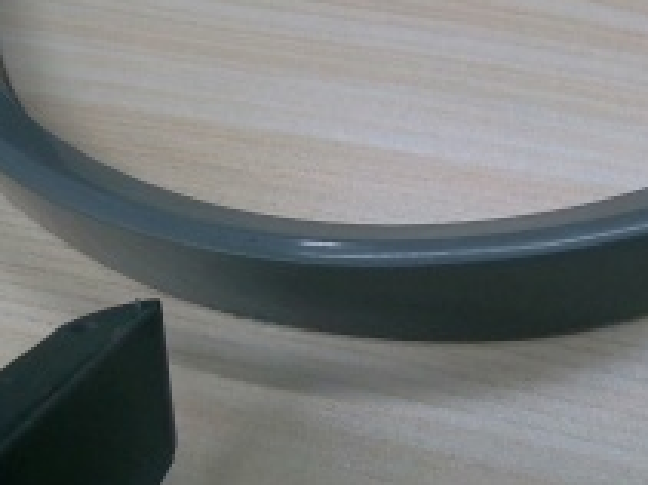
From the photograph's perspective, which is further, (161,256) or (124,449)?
(161,256)

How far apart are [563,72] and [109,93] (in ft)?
0.32

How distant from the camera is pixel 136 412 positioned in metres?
0.08

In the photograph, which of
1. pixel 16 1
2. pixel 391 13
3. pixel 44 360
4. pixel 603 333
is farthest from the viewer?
pixel 16 1

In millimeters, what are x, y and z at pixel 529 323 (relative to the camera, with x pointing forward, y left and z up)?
(104, -33, -13)

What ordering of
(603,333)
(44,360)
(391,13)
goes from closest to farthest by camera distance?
(44,360) < (603,333) < (391,13)

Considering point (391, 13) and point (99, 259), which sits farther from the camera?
point (391, 13)

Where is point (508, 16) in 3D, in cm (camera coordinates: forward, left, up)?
(14.7, -4.2, 5.1)

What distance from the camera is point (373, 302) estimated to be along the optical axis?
103mm

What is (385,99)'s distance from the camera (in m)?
0.14

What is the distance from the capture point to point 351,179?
0.13m

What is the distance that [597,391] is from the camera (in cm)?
10.1

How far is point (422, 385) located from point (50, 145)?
76mm

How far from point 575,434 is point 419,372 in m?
0.03

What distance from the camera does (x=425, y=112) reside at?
0.14m

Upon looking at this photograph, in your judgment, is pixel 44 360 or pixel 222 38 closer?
pixel 44 360

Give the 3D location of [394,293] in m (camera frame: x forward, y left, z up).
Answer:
(0.099, -0.011, -0.008)

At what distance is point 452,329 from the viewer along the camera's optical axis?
10.7 centimetres

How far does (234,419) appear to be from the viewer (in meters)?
0.11

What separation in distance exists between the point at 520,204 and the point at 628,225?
3.3cm

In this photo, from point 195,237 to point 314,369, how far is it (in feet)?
0.10

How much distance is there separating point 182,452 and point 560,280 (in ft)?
0.21

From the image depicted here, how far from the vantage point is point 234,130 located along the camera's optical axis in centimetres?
14.3
